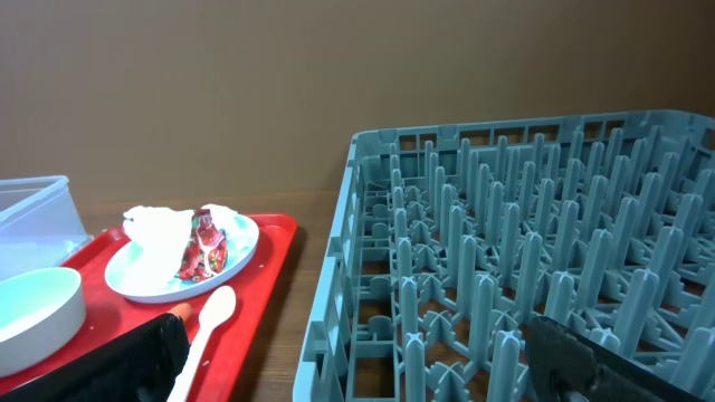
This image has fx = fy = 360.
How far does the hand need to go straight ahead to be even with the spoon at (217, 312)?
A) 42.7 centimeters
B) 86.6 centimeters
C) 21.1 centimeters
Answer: C)
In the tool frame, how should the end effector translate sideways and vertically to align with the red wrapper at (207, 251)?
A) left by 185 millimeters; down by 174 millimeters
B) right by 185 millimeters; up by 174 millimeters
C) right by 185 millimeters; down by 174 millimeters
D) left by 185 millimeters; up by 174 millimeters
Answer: A)
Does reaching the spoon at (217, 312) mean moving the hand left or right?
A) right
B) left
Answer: B)
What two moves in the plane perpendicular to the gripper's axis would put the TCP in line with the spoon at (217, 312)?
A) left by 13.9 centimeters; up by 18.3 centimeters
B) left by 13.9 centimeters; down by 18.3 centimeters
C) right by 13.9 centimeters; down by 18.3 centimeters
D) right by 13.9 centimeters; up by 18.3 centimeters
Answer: B)
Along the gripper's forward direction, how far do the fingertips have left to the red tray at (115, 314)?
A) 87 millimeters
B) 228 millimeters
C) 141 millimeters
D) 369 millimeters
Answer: B)
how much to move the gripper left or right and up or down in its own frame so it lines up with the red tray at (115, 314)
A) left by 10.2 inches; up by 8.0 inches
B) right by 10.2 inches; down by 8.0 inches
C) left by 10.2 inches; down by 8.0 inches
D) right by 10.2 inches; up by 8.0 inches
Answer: C)
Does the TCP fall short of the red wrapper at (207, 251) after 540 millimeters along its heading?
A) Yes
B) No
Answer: B)
